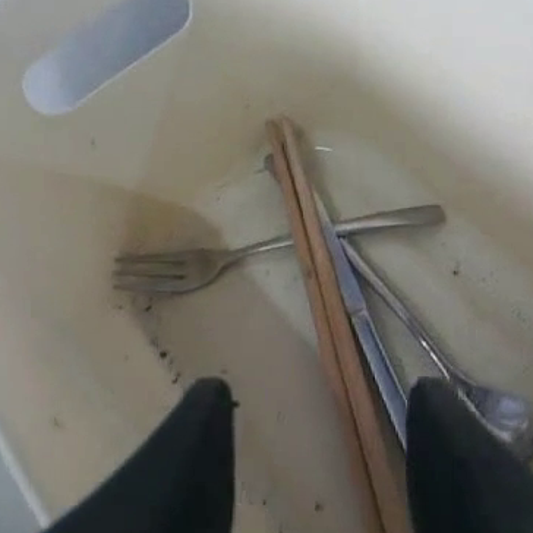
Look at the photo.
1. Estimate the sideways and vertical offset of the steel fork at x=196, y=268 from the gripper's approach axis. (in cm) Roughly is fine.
6 centimetres left and 6 centimetres down.
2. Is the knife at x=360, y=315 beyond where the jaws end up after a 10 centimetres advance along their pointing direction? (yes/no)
Yes.
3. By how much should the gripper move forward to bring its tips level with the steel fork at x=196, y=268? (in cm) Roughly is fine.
22 centimetres.
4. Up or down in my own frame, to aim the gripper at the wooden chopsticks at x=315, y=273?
Down.
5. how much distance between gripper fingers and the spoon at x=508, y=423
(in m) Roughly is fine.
0.18 metres.
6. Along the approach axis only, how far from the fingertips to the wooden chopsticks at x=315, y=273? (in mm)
199 millimetres.
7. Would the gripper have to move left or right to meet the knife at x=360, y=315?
Right.
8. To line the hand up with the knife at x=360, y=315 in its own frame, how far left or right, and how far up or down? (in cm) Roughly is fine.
2 centimetres right and 7 centimetres down.
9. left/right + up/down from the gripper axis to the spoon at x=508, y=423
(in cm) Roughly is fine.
7 centimetres right and 9 centimetres down.
